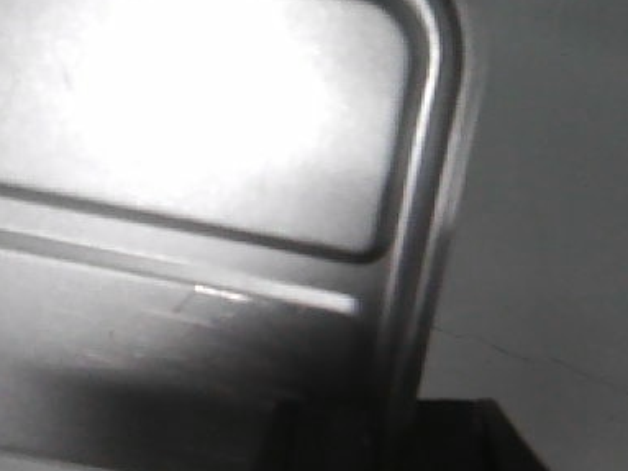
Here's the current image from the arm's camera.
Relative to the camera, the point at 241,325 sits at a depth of 12.3 cm.
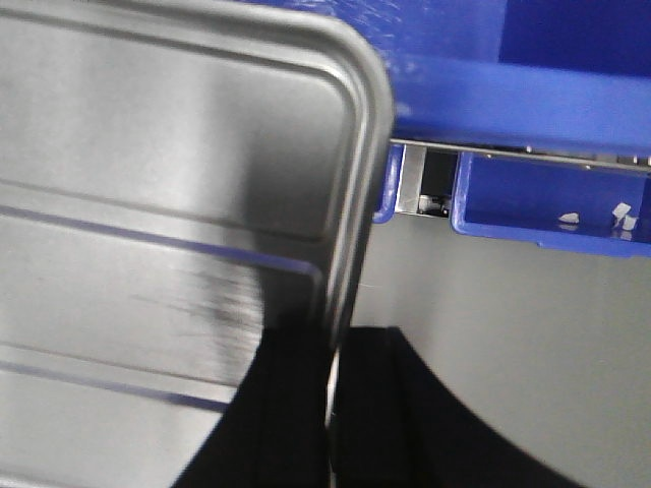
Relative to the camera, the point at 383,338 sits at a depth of 10.1 cm.
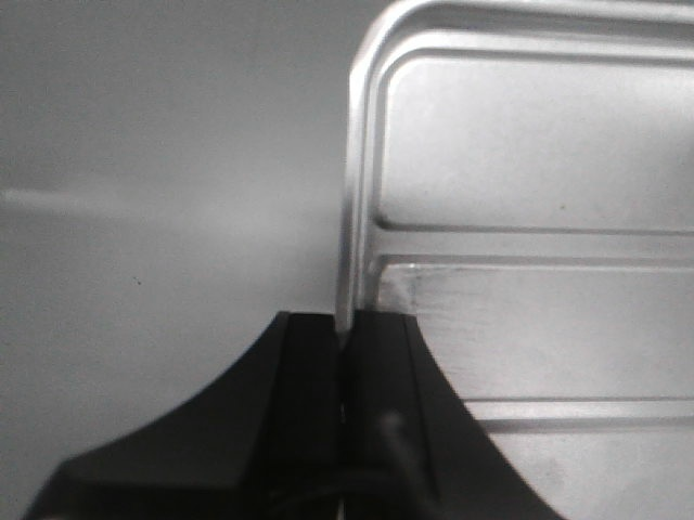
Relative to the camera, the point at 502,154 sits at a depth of 12.6 cm.
